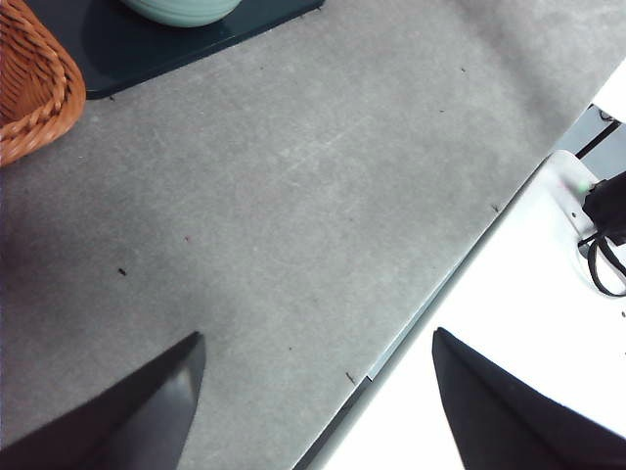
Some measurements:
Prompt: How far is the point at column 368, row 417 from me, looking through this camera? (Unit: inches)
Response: I'd say 11.5 inches.

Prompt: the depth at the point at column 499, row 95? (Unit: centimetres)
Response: Roughly 47.9 centimetres.

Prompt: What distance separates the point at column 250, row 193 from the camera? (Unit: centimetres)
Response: Roughly 31.6 centimetres.

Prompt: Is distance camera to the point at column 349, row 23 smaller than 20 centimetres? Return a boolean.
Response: false

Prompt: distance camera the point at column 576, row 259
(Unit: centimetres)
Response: Close to 42.9 centimetres.

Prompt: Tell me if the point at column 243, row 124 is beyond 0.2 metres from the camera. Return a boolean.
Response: true

